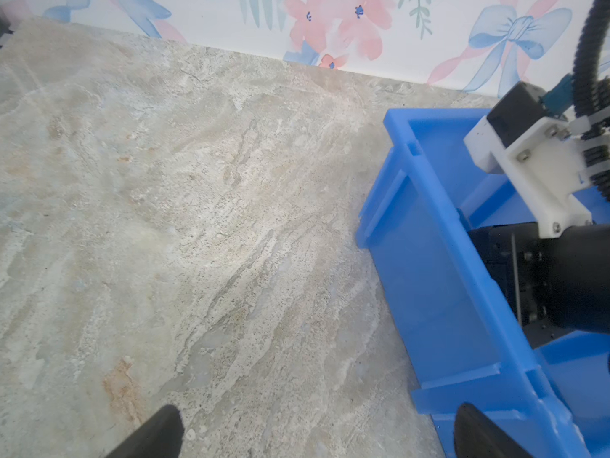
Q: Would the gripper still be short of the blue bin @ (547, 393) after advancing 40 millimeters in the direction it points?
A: no
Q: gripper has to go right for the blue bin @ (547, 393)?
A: yes
